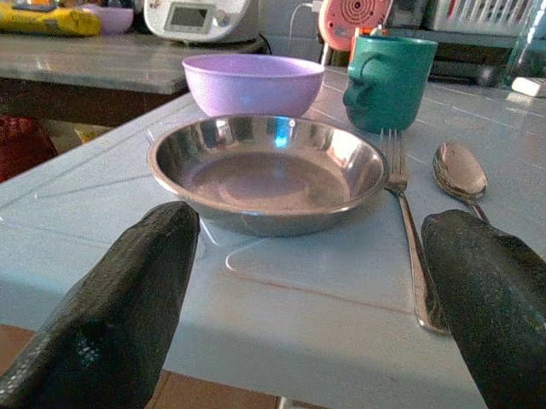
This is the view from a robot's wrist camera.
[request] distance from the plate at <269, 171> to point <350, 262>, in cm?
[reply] Around 11.0 cm, point to point.
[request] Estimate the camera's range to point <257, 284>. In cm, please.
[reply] I'd say 16.7 cm.
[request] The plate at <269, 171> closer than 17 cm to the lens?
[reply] Nope.
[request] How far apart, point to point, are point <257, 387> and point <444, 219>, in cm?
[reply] I get 11.0 cm.
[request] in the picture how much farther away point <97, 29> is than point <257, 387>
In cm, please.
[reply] It's 80.6 cm farther away.
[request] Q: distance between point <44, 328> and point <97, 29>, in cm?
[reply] My estimate is 112.4 cm.
